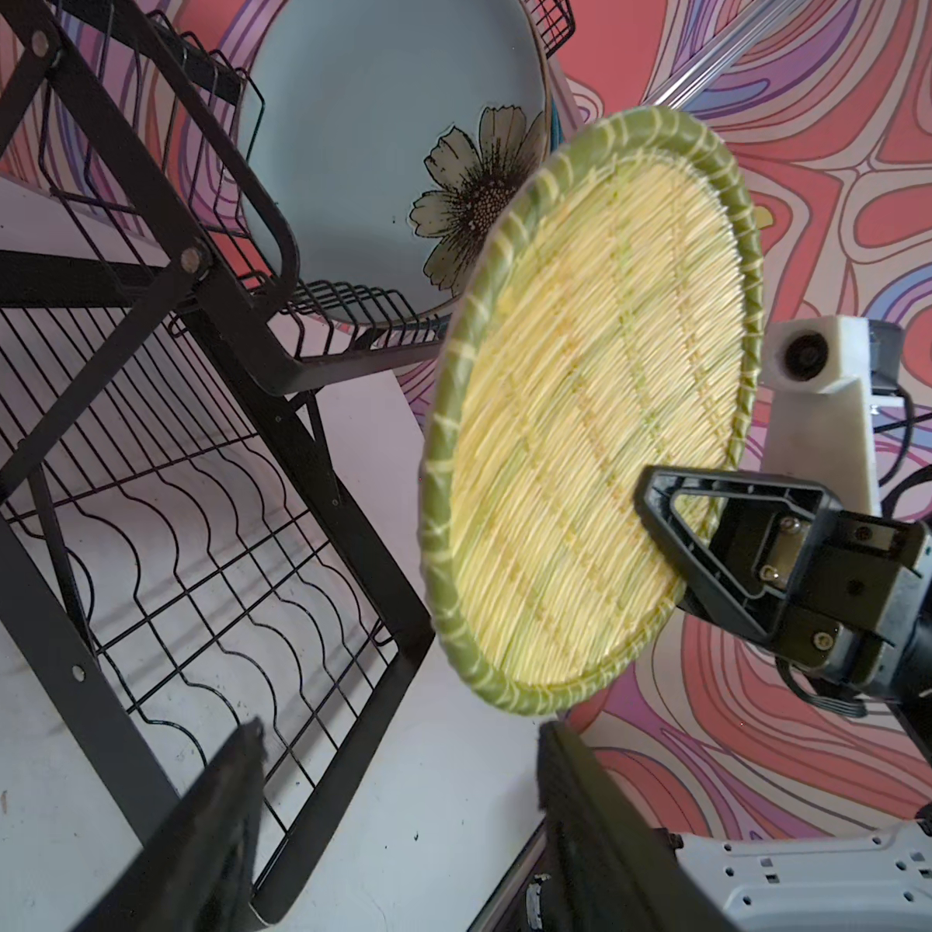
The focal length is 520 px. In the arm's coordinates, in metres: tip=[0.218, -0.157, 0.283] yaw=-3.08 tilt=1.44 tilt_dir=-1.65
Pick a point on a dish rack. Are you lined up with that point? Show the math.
Dish rack: at (275, 599)
Where the gripper would land, going straight down: left of the picture
Error right in the picture ≈ 0.124 m
Error up in the picture ≈ 0.245 m
Picture right, in the arm's axes = (cos(yaw), sin(yaw)) = (cos(-3.08), sin(-3.08)) = (-0.998, -0.062)
Picture up, in the arm's axes = (-sin(yaw), cos(yaw)) = (0.062, -0.998)
Move = error right × picture right + error up × picture up = 0.124 × (-0.998, -0.062) + 0.245 × (0.062, -0.998) = (-0.109, -0.252) m
Goal = tip + move = (0.218, -0.157) + (-0.109, -0.252) = (0.109, -0.409) m
Length of the move = √((-0.109)² + (-0.252)²) = 0.275 m
Lined up (within 0.02 m)? 0.275 ≥ 0.02, so no
